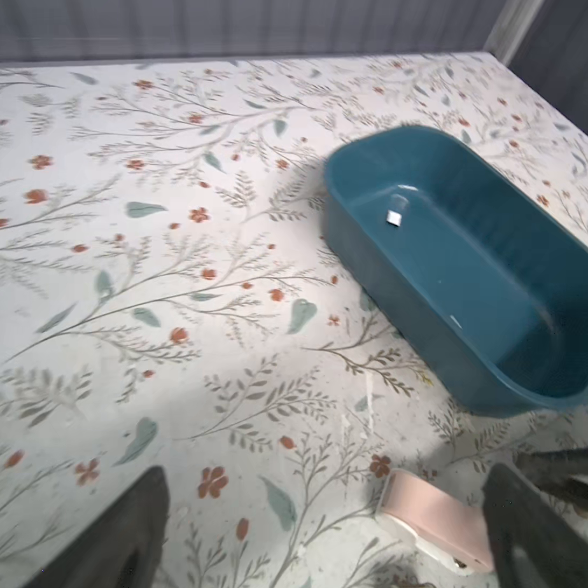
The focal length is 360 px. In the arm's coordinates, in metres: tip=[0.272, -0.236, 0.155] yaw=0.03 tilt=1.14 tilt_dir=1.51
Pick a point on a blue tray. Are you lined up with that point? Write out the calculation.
Blue tray: pixel (513, 311)
Spot straight below the gripper: (270, 540)
Offset right in the image ≈ 0.206 m
Offset up in the image ≈ 0.163 m
Image right, in the arm's axes = (cos(yaw), sin(yaw)) = (cos(0.03), sin(0.03)) = (1.000, 0.030)
Image up, in the arm's axes = (-sin(yaw), cos(yaw)) = (-0.030, 1.000)
Move = offset right × image right + offset up × image up = 0.206 × (1.000, 0.030) + 0.163 × (-0.030, 1.000) = (0.201, 0.169) m
Target = tip + move = (0.272, -0.236) + (0.201, 0.169) = (0.473, -0.067) m
Distance to move = √(0.201² + 0.169²) = 0.263 m
Lined up (within 0.02 m)? 0.263 ≥ 0.02, so no
